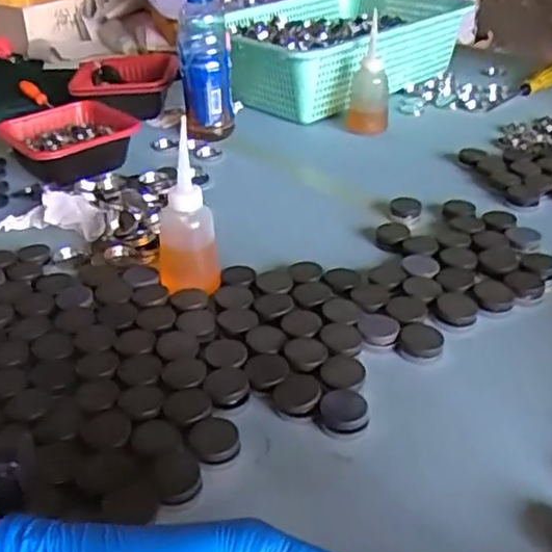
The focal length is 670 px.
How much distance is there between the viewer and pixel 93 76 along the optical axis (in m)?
1.03

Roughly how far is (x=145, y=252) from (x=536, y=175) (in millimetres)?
453

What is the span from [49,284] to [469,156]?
0.52 metres

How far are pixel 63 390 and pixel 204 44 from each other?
54.7cm

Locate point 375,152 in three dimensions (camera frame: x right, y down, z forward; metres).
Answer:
(0.130, -0.163, 0.892)

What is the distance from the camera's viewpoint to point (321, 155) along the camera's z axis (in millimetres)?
896

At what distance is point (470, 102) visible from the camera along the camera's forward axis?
40.60 inches

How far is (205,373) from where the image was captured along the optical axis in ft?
1.64

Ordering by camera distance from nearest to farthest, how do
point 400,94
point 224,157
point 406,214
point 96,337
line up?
point 96,337
point 406,214
point 224,157
point 400,94

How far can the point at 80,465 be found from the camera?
0.43m

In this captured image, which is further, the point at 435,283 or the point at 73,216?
the point at 73,216

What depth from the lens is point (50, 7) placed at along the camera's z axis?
1344 millimetres

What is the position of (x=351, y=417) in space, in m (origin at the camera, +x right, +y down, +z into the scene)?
(0.050, 0.095, 0.461)

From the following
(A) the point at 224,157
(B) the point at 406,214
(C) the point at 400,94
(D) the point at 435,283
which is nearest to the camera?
(D) the point at 435,283

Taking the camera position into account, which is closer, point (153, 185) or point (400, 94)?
point (153, 185)

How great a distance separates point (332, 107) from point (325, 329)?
527mm

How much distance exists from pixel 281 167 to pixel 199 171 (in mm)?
112

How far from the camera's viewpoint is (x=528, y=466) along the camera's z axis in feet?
1.50

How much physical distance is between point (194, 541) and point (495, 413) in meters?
0.29

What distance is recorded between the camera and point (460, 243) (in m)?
0.66

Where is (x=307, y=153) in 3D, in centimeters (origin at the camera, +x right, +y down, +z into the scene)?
(4.1, -16.5, 90.5)

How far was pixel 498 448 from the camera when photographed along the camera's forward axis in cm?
47.0

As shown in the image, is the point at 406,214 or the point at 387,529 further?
the point at 406,214
